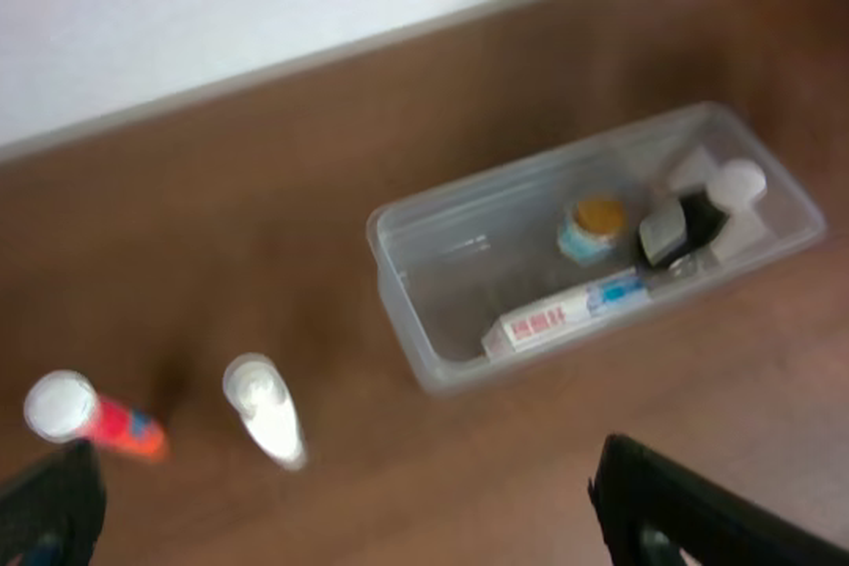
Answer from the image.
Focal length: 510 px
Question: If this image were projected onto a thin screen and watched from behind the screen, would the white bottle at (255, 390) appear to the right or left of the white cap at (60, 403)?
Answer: left

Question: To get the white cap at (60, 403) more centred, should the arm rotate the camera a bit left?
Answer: yes

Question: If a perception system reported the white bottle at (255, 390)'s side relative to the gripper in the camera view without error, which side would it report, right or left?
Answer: left

